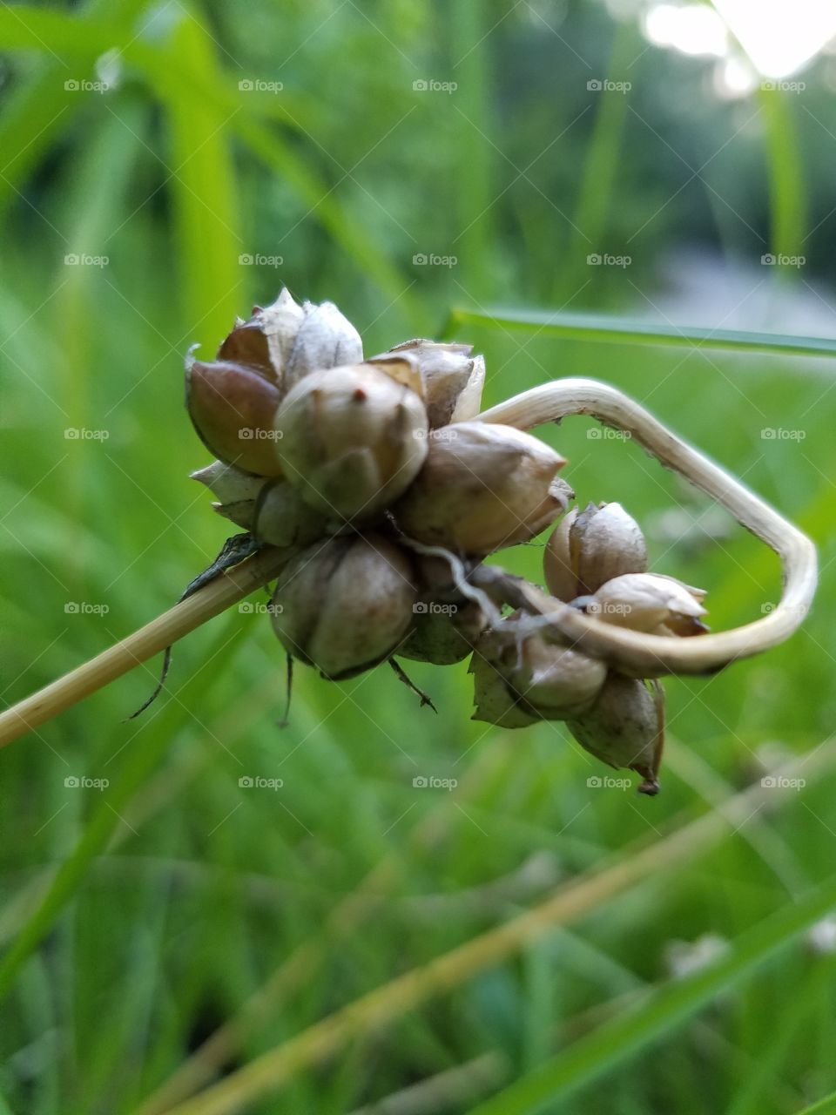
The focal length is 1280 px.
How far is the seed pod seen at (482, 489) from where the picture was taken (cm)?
The seed pod seen at (482, 489) appears at a camera distance of 6.1 cm.
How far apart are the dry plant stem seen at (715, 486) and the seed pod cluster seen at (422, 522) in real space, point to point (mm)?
The distance from the dry plant stem seen at (715, 486) to the seed pod cluster seen at (422, 522) is 18 mm.
